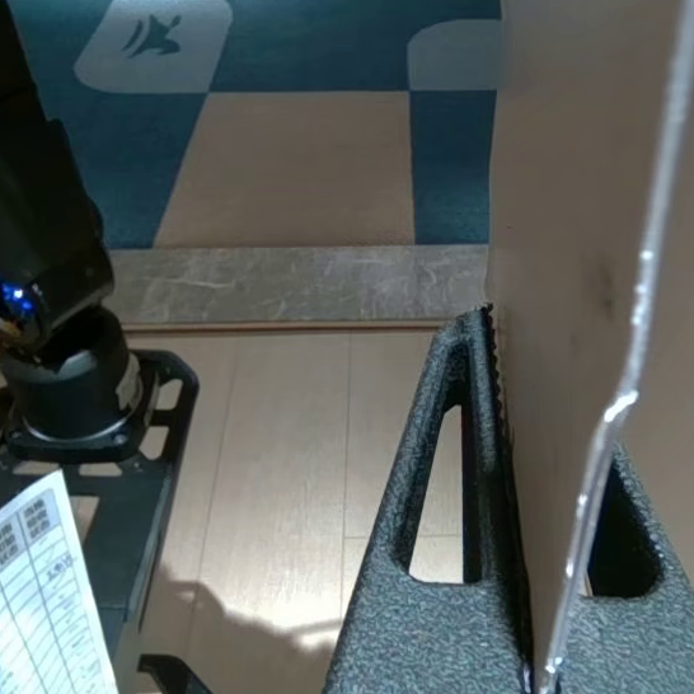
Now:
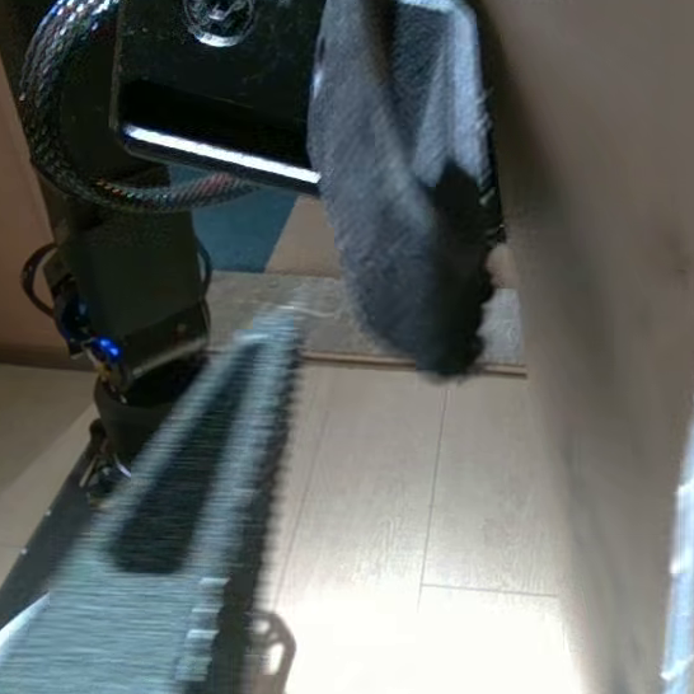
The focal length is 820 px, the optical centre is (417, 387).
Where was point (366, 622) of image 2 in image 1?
[293, 580]
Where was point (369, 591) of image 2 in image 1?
[292, 550]
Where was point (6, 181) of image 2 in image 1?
out of view
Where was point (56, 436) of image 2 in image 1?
out of view
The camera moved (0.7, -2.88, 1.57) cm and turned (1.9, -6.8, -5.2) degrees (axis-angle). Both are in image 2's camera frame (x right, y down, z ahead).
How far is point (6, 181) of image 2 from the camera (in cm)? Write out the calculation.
Same point in image 1: out of view, so can't triangulate
Estimated depth ≈ 127.5 cm
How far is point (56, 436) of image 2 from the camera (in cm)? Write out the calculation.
Same point in image 1: out of view, so can't triangulate
Estimated depth ≈ 143.3 cm
